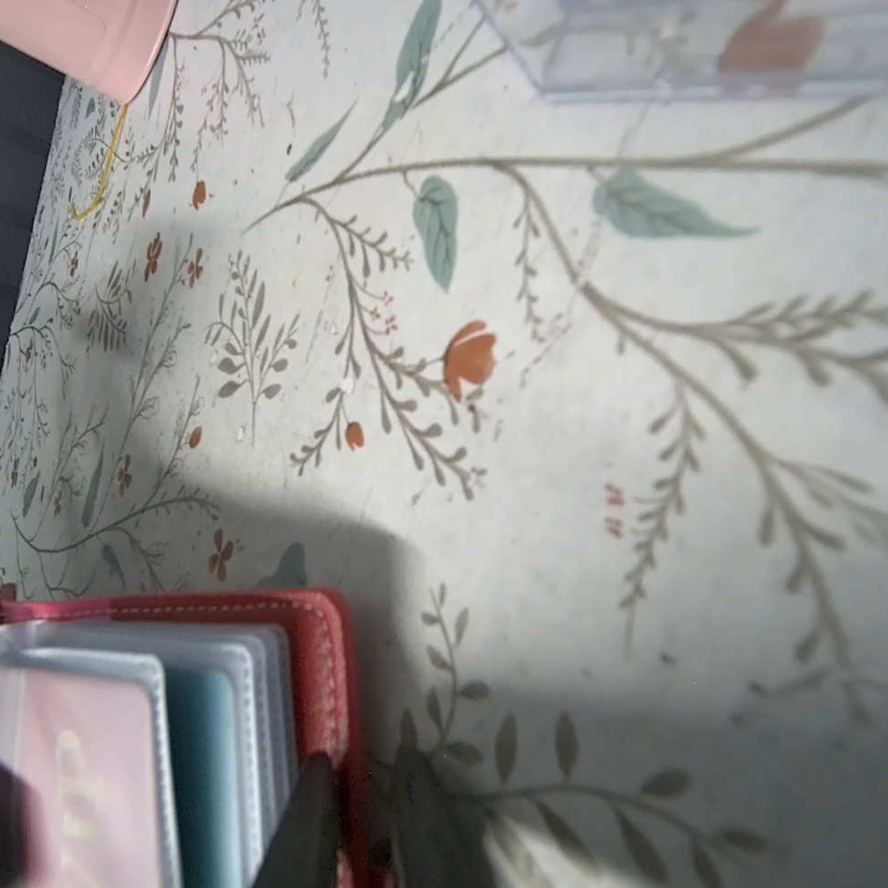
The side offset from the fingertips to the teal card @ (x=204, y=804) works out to 27 millimeters left.
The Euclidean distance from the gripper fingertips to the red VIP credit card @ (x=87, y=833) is 52 millimeters.
